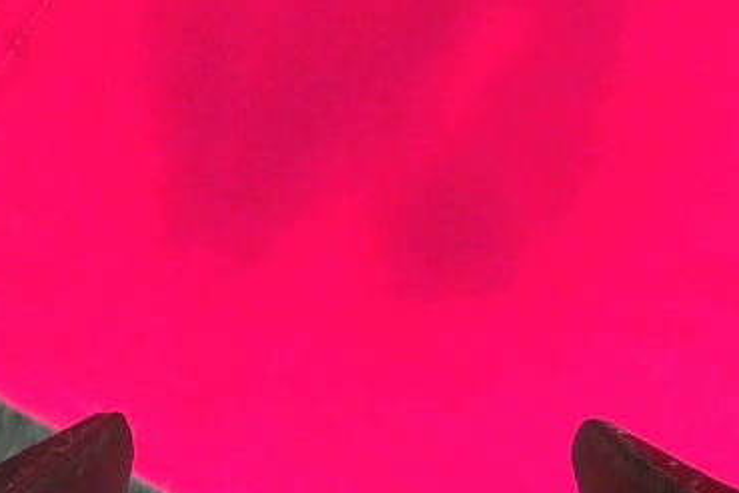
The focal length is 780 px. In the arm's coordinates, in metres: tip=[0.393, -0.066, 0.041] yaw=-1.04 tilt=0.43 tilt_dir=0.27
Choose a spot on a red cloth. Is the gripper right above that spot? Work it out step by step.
Red cloth: at (365, 171)
Where the gripper would land: (338, 369)
Gap right in the image ≈ 0.006 m
Gap up in the image ≈ 0.045 m
Image right, in the arm's axes = (cos(yaw), sin(yaw)) = (cos(-1.04), sin(-1.04)) = (0.506, -0.862)
Image up, in the arm's axes = (-sin(yaw), cos(yaw)) = (0.862, 0.506)
Move = gap right · image right + gap up · image up = 0.006 · (0.506, -0.862) + 0.045 · (0.862, 0.506) = (0.042, 0.018) m
Target = tip + move = (0.393, -0.066) + (0.042, 0.018) = (0.435, -0.048) m
Length of the move = √(0.042² + 0.018²) = 0.046 m
Lined up (within 0.02 m)? 0.046 ≥ 0.02, so no
